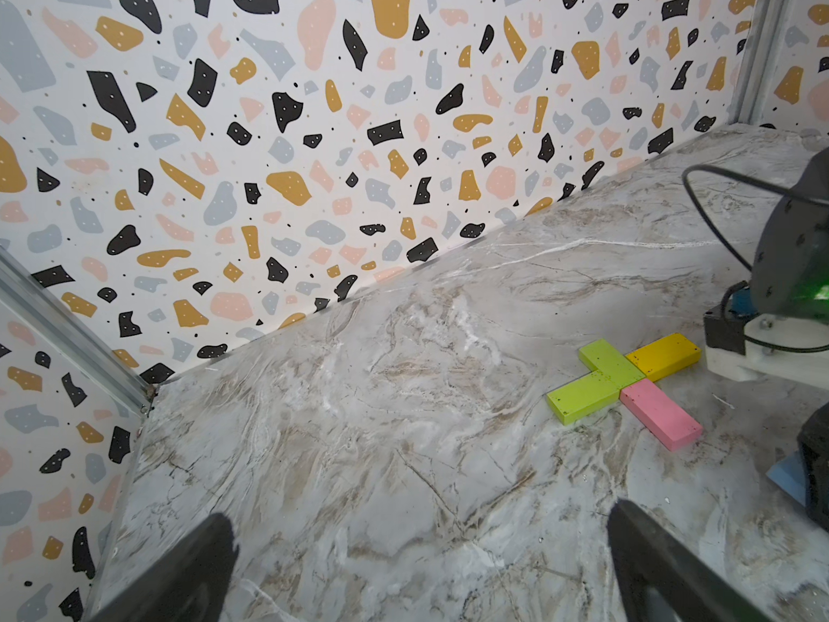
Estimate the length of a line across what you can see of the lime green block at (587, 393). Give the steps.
True size ~ 6.4 cm
Edge pixels: (553, 411), (611, 382)
Size in the image = sqrt((611 - 553)**2 + (411 - 382)**2) = 65 px
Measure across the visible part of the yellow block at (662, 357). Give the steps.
True size ~ 5.9 cm
Edge pixels: (639, 368), (692, 344)
Size in the image = sqrt((692 - 639)**2 + (368 - 344)**2) = 58 px
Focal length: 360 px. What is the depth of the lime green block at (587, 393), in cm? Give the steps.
Depth = focal length * true size / size in the image = 360 * 6.4 / 65 = 35.4 cm
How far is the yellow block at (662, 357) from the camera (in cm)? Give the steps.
Depth = focal length * true size / size in the image = 360 * 5.9 / 58 = 36.6 cm
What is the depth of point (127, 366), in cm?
55.8
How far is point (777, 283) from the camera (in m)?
0.174
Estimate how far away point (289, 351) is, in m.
0.538
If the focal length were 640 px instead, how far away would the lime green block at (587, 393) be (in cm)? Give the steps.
Depth = focal length * true size / size in the image = 640 * 6.4 / 65 = 63.0 cm
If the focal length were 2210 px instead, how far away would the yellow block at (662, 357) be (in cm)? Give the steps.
Depth = focal length * true size / size in the image = 2210 * 5.9 / 58 = 224.8 cm
